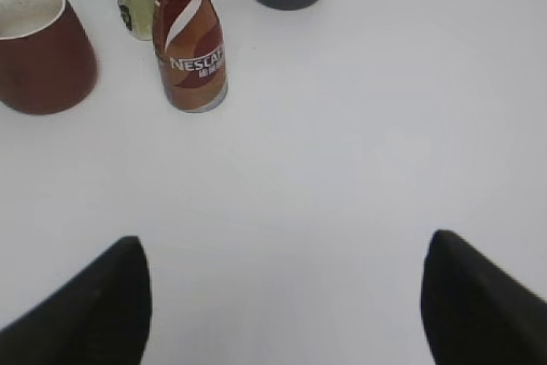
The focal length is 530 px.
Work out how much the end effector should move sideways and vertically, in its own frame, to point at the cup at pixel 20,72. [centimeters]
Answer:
20 cm left, then 3 cm down
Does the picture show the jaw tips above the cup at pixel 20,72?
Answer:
No
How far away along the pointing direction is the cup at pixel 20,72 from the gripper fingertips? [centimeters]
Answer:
About 31 cm
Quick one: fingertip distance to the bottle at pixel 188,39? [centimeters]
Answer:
About 31 cm
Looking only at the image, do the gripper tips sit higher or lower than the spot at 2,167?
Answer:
Lower
